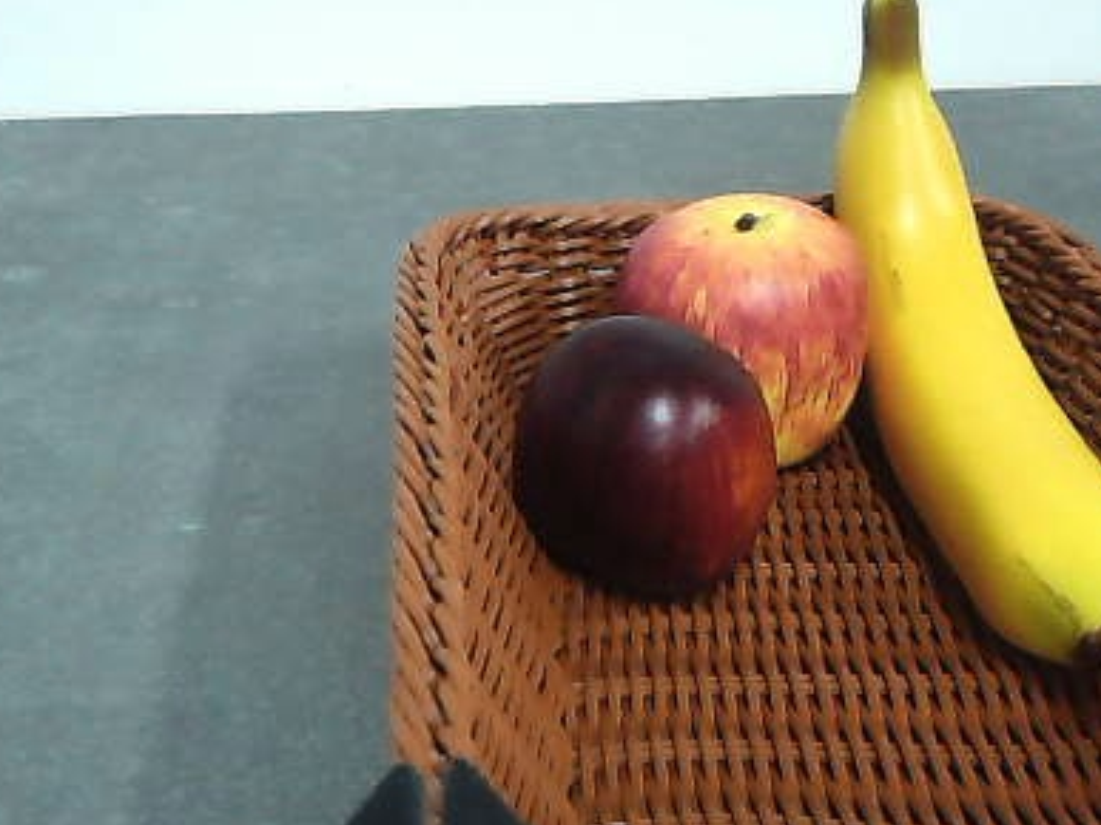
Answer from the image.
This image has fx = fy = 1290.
1. Camera distance of the dark red-purple fruit, in cm?
Maybe 29.3 cm.
2. Am I right that the dark red-purple fruit is wider than 4 cm? Write 1 for yes and 0 for no.
1
